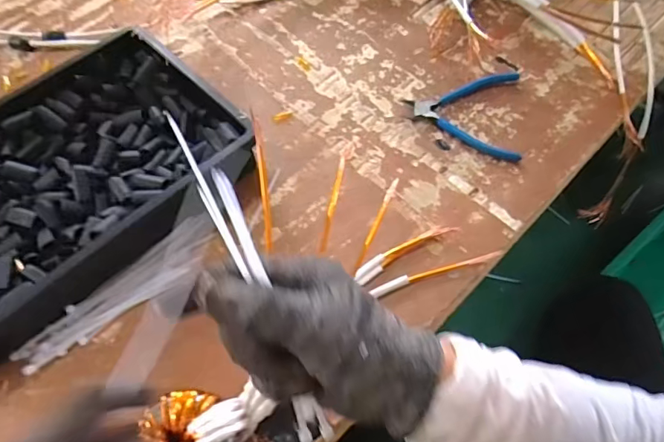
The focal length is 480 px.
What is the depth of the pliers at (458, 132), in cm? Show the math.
Edges: (402, 101), (521, 158)
Physical span parallel to the image plane ~ 15.7 cm
Span in pixels = sqrt((521 - 402)**2 + (158 - 101)**2) = 132 px
Distance from the camera = focal length * physical span / span in pixels = 480 * 15.7 / 132 = 57.1 cm
